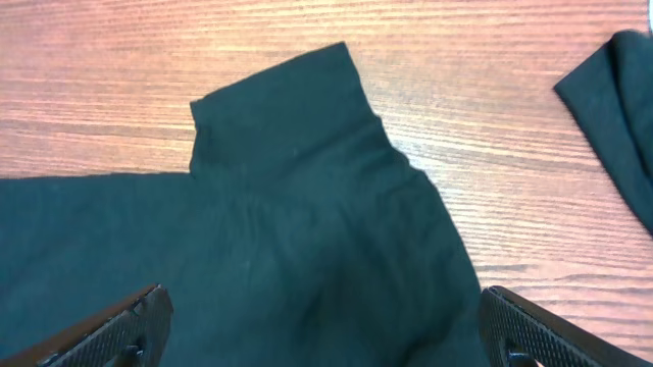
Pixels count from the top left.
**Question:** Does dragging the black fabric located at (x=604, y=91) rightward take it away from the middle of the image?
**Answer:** yes

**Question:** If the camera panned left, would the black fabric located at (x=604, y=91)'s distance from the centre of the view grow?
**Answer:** yes

